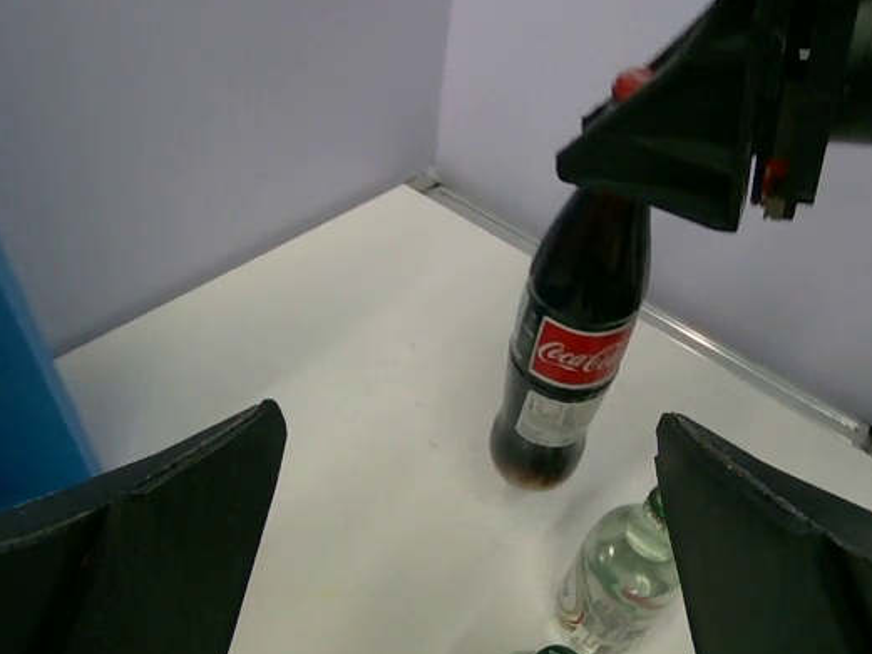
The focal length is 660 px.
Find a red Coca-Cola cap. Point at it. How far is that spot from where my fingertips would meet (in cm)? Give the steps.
Where the fingertips would meet: pixel (466, 425), depth ≈ 14.9 cm
Red Coca-Cola cap: pixel (631, 79), depth ≈ 25.9 cm
Forward = object depth − fingertip depth = 25.9 − 14.9 = 11.0 cm
Right of the fingertips ≈ 6.1 cm
Down from the fingertips ≈ -12.4 cm
Distance = √(forward² + right² + down²) = √(11.0² + 6.1² + (-12.4)²) = 17.7 cm
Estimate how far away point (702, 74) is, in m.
0.226
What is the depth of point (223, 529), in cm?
11.9
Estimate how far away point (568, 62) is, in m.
0.717
